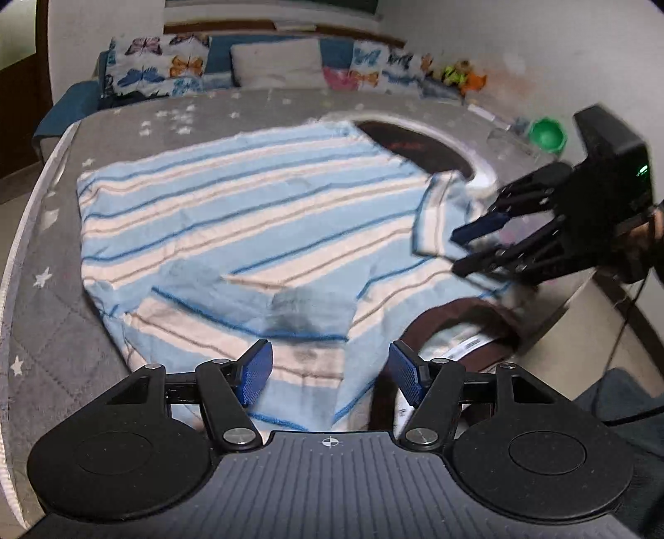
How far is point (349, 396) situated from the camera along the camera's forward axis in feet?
0.578

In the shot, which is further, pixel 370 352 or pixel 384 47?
pixel 384 47

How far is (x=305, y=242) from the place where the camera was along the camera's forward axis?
25.6 cm

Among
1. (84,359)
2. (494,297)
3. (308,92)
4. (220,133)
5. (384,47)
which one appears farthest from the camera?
(384,47)

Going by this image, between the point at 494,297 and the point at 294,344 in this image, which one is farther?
the point at 494,297

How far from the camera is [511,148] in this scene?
26.94 inches

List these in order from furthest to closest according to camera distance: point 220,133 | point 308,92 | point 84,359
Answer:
1. point 308,92
2. point 220,133
3. point 84,359

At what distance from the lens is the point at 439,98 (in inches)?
77.97

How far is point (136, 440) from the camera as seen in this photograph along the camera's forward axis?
0.053m

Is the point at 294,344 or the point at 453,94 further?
the point at 453,94

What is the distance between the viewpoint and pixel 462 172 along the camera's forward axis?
46.6cm

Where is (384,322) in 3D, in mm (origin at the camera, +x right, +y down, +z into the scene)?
(37, 33, 217)

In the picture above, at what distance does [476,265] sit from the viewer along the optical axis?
0.253m

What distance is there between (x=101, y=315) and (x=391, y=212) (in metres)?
0.278

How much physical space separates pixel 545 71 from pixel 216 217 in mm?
2238

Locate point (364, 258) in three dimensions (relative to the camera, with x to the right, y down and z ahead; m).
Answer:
(0.027, -0.014, 0.255)

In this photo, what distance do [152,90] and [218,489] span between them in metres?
1.841

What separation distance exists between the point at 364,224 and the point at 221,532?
0.888 ft

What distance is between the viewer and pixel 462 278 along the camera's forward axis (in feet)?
0.876

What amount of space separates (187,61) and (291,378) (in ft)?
6.148

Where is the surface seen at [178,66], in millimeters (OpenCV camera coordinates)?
(-851, -1159, 1288)

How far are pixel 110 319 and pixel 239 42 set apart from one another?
2.006 metres

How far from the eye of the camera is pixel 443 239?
0.966 ft
